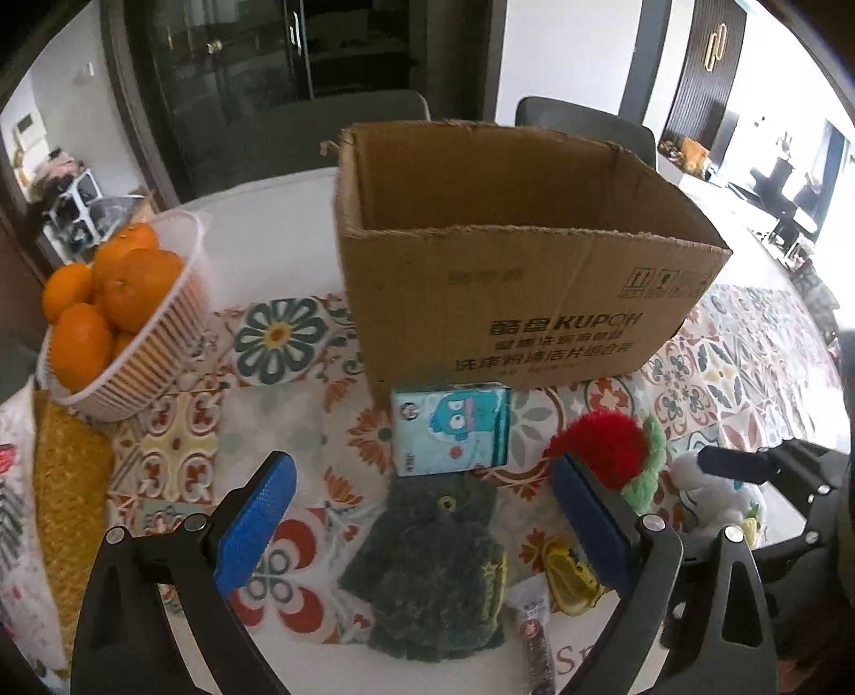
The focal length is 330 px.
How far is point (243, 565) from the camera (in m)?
0.065
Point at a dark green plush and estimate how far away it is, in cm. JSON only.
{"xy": [428, 568], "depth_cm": 15.3}
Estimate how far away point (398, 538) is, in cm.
17.0
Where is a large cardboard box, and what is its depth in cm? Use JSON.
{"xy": [514, 256], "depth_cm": 12.1}
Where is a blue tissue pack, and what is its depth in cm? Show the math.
Position in the image: (447, 430)
Edges: (393, 433), (508, 425)
Apparent size = sqrt((508 - 393)**2 + (433 - 425)**2) = 115 px
Actual size ~ 7.0 cm
Distance from the camera = focal length * actual size / apparent size = 330 * 7.0 / 115 = 20.1 cm
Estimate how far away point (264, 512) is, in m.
0.084
